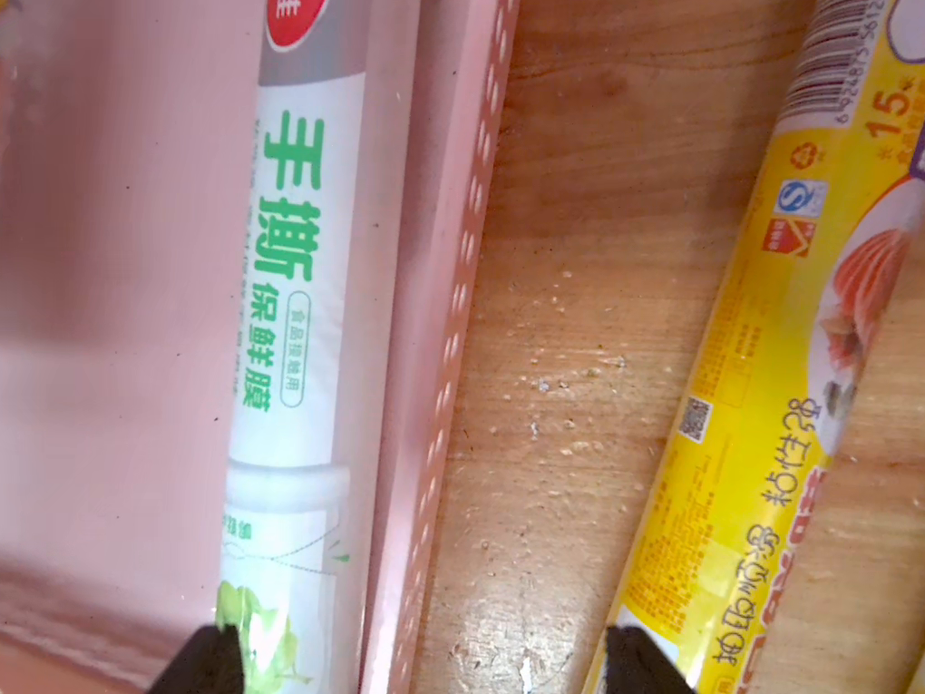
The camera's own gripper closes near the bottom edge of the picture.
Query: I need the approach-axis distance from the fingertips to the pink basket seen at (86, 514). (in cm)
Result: 12.9
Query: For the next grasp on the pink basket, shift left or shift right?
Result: left
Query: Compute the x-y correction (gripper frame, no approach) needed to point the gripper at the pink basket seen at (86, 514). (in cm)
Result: 14.6 left and 9.3 down
